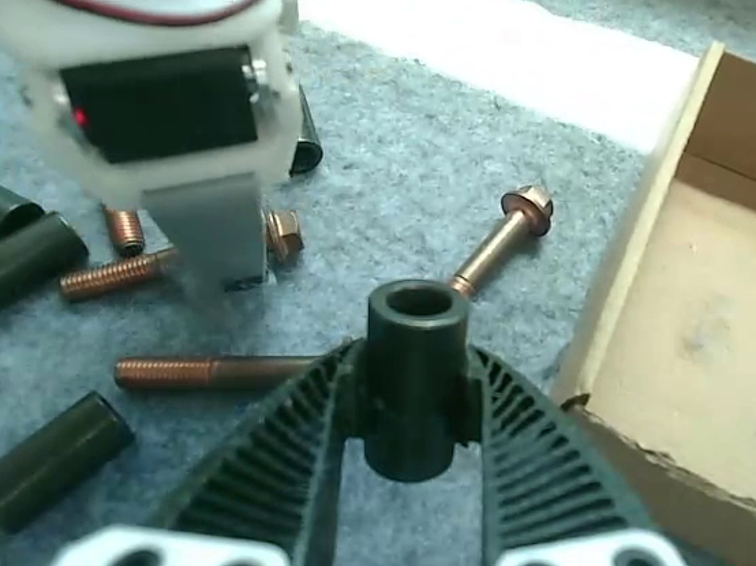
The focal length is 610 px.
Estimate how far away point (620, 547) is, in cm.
7.3
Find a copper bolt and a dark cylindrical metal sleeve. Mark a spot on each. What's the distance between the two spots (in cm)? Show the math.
Copper bolt: pixel (528, 207), depth ≈ 21.7 cm
Dark cylindrical metal sleeve: pixel (85, 437), depth ≈ 15.8 cm
Offset in the image plane ≈ 13.7 cm
Depth offset = 21.7 − 15.8 = 5.9 cm
Total distance = √(offset in the image plane² + depth offset²) = √(13.7² + 5.9²) = 14.9 cm
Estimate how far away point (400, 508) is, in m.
0.170
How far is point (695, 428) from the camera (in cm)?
19.1
